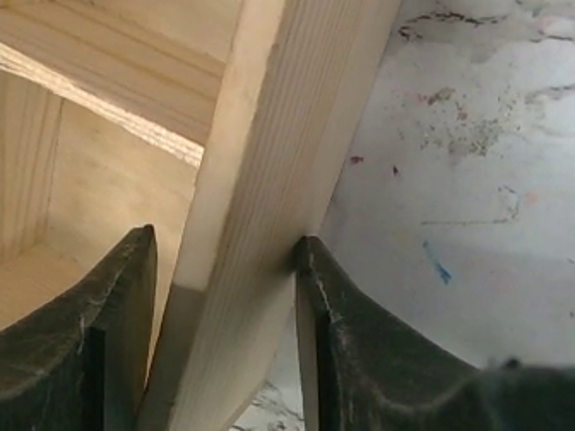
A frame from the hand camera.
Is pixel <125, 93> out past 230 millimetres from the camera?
no
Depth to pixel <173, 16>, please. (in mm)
152 millimetres
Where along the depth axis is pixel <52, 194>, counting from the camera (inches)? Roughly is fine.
7 inches
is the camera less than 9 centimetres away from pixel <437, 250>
no
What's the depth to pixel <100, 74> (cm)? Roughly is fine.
13 centimetres
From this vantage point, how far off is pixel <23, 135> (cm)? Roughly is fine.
17 centimetres
